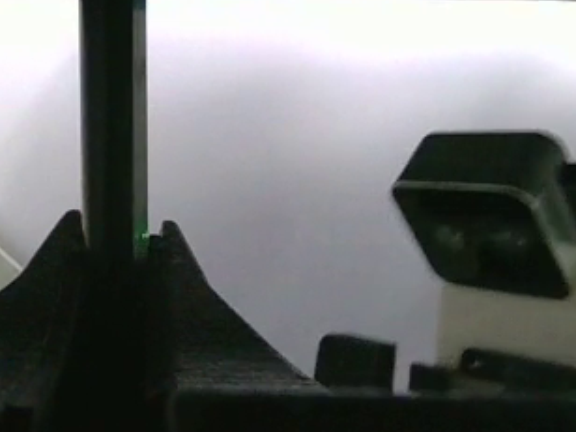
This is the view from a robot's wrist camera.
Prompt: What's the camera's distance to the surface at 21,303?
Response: 3.8 inches.

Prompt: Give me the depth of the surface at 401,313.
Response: About 25.6 inches.

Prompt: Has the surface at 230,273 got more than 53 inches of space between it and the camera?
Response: nope

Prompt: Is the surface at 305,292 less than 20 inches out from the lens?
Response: nope

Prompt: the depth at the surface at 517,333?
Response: It's about 9.3 inches away.

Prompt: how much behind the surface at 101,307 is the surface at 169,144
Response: 23.3 inches, approximately.

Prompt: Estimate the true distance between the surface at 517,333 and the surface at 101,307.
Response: It comes to 6.0 inches.

